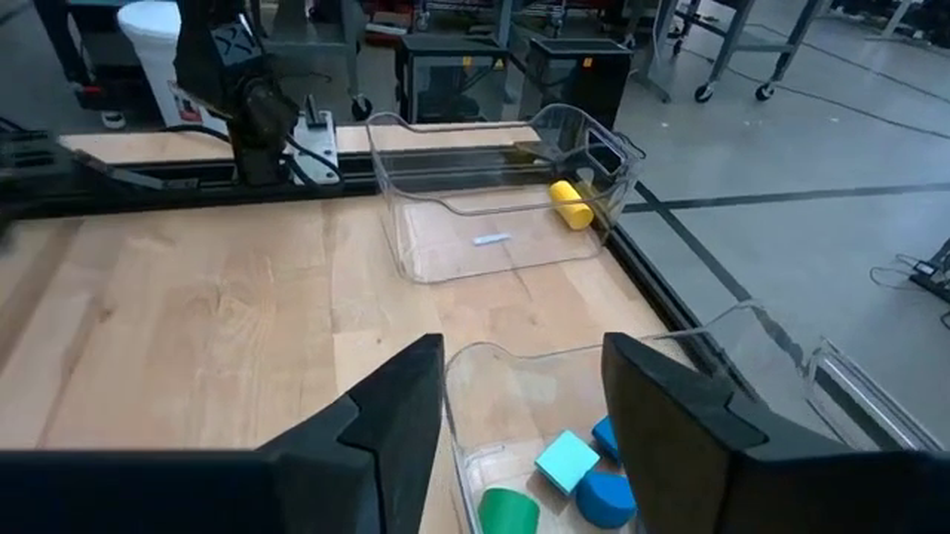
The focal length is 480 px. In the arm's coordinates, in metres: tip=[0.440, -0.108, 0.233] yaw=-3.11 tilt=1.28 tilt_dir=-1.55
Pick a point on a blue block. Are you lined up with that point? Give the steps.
Blue block: at (604, 496)
Going straight down, the gripper lands: below the image
Gap right in the image ≈ 0.078 m
Gap up in the image ≈ 0.075 m
Image right, in the arm's axes = (cos(yaw), sin(yaw)) = (cos(-3.11), sin(-3.11)) = (-1.000, -0.032)
Image up, in the arm's axes = (-sin(yaw), cos(yaw)) = (0.032, -1.000)
Move = gap right × image right + gap up × image up = 0.078 × (-1.000, -0.032) + 0.075 × (0.032, -1.000) = (-0.076, -0.077) m
Target = tip + move = (0.440, -0.108) + (-0.076, -0.077) = (0.364, -0.185) m
Distance to move = √((-0.076)² + (-0.077)²) = 0.108 m
Lined up (within 0.02 m)? 0.108 ≥ 0.02, so no
